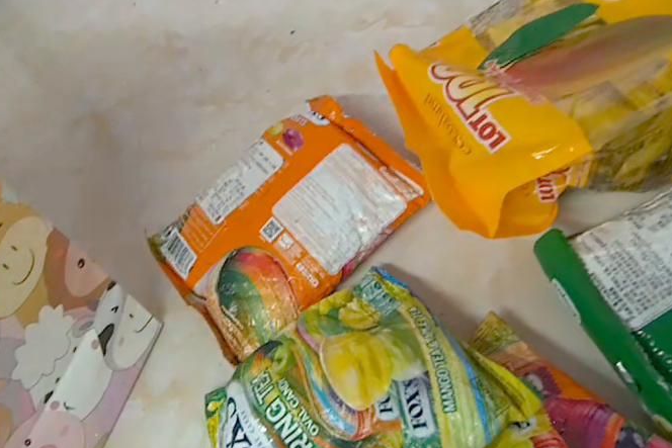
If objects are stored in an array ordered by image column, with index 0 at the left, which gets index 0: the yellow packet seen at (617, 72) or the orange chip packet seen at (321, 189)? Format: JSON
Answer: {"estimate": "the orange chip packet"}
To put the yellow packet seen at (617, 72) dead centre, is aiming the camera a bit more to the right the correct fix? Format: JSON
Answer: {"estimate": "yes"}
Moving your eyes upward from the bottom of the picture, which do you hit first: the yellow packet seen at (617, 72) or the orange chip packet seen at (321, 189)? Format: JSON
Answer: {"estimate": "the orange chip packet"}
